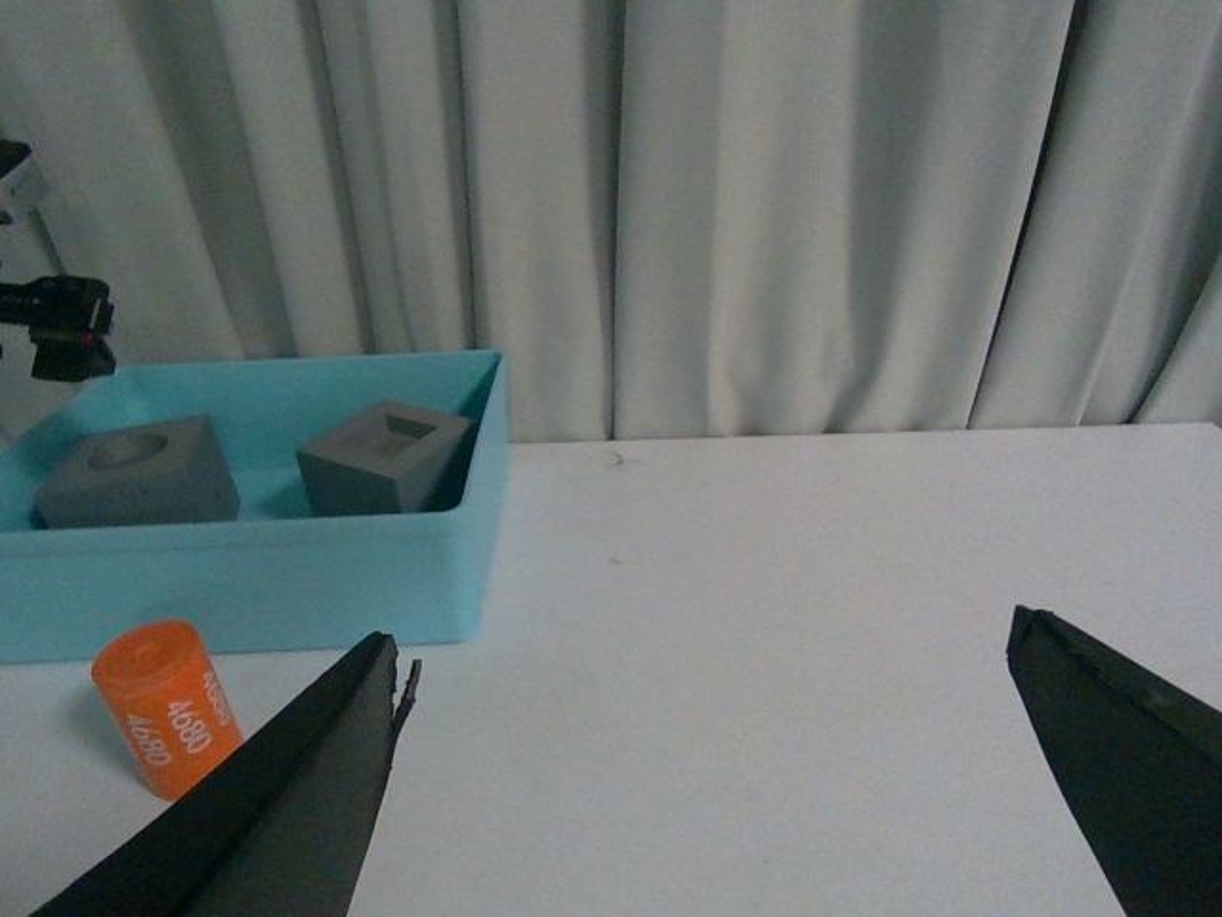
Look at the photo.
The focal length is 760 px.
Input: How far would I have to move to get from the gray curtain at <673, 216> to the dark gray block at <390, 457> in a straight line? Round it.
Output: roughly 11 inches
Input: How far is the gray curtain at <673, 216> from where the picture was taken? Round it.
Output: It's about 22 inches away.
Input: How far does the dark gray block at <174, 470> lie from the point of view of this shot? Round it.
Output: Depth: 20 inches.
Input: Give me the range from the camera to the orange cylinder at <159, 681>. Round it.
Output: Somewhere near 14 inches.
